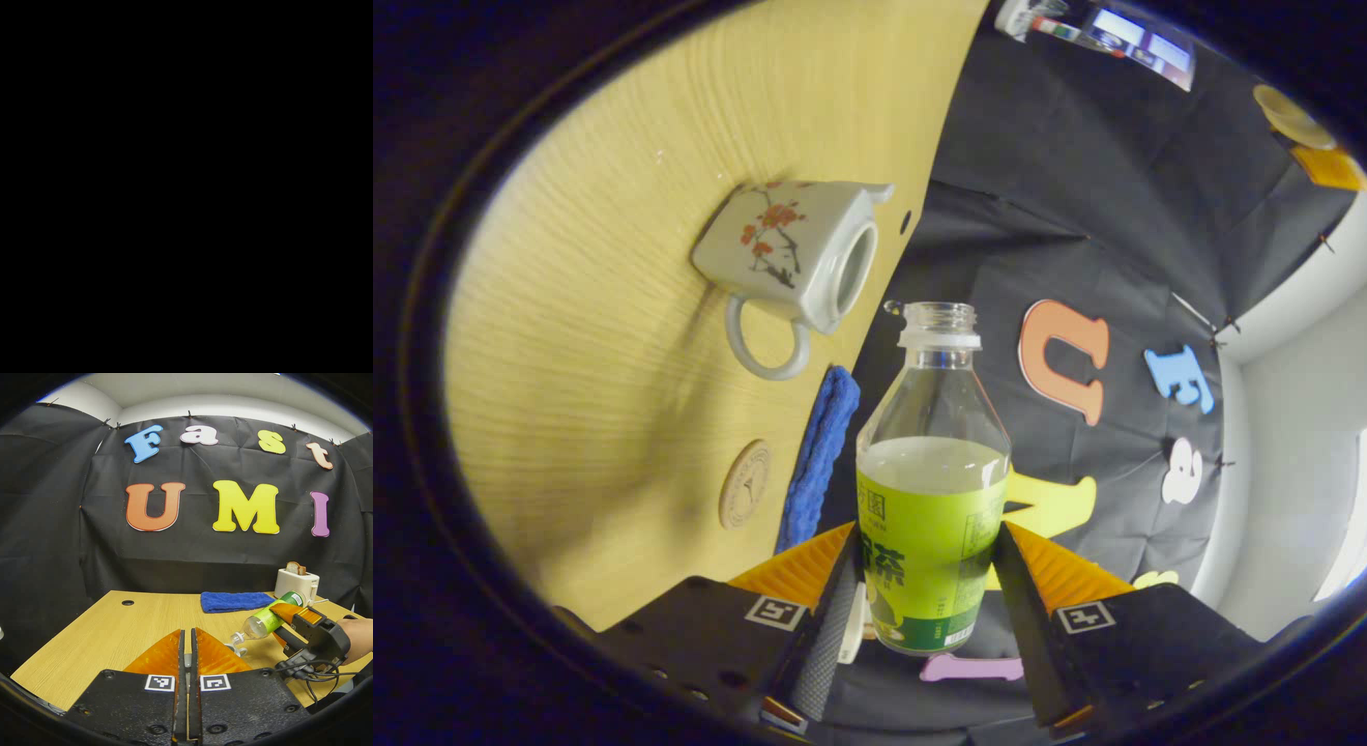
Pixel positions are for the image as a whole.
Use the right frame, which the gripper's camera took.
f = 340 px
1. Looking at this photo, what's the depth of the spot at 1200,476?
69.1 centimetres from the camera.
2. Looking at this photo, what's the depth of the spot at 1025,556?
9.5 centimetres from the camera.
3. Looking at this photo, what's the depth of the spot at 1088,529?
61.0 centimetres from the camera.
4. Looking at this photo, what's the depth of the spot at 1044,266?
86.4 centimetres from the camera.
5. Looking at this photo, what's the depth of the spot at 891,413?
12.6 centimetres from the camera.
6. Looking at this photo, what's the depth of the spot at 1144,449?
70.9 centimetres from the camera.
